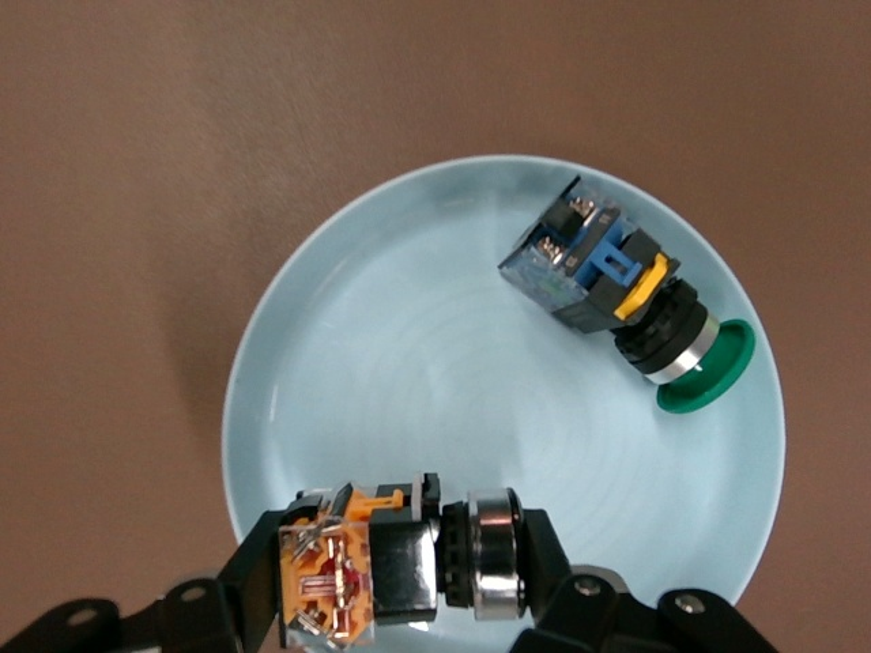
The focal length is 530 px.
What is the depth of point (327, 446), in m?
0.182
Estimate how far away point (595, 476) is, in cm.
18.9
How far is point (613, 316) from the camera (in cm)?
15.7
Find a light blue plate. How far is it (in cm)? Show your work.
Pixel: (391, 359)
Edge pixels: (247, 325), (781, 410)
Span in the image = sqrt((781 - 247)^2 + (410 - 325)^2) = 541 px
Physical span ≈ 17.8 cm
Depth = focal length * physical span / span in the image = 530 * 17.8 / 541 = 17.4 cm
